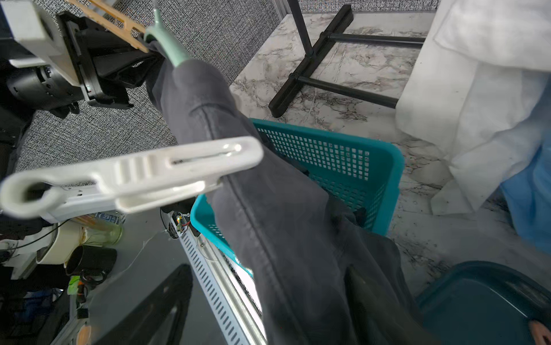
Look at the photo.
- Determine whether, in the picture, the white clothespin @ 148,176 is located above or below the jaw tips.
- above
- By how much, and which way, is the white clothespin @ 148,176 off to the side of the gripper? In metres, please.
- left 0.042 metres
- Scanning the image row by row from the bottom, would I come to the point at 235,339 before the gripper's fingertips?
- yes
